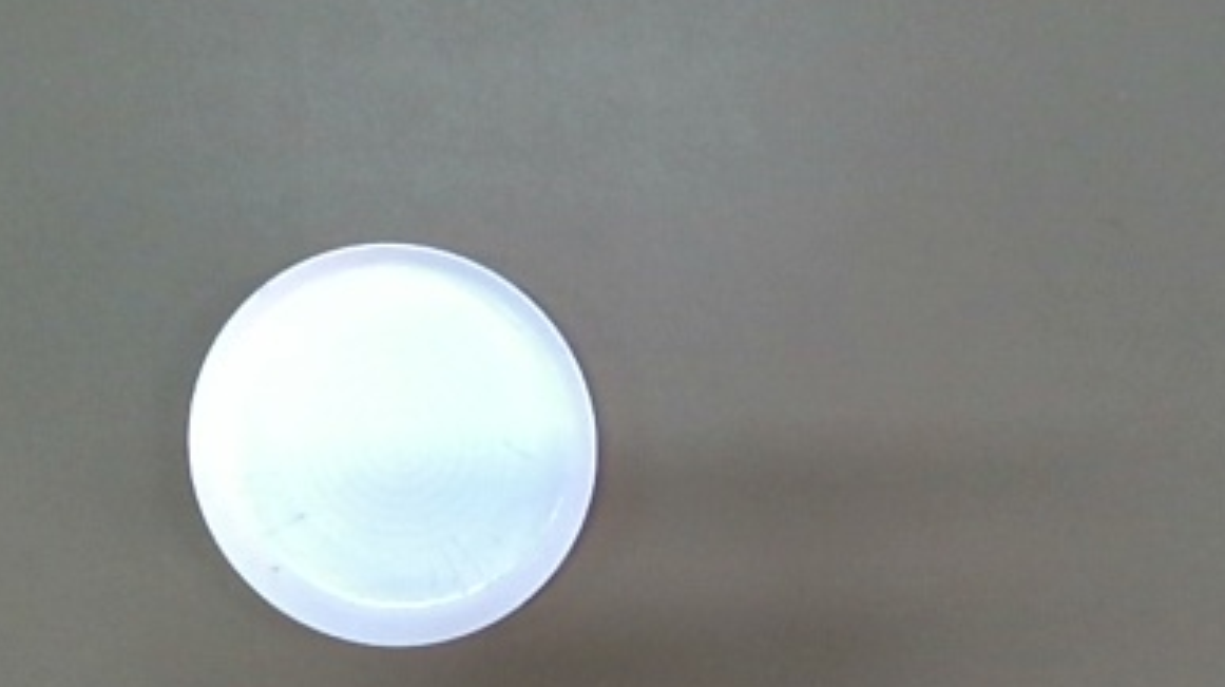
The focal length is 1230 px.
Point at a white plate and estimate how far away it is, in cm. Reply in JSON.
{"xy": [387, 409], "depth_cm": 55.9}
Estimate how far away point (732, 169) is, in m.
0.55
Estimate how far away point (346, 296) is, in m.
0.55
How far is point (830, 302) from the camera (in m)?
0.56
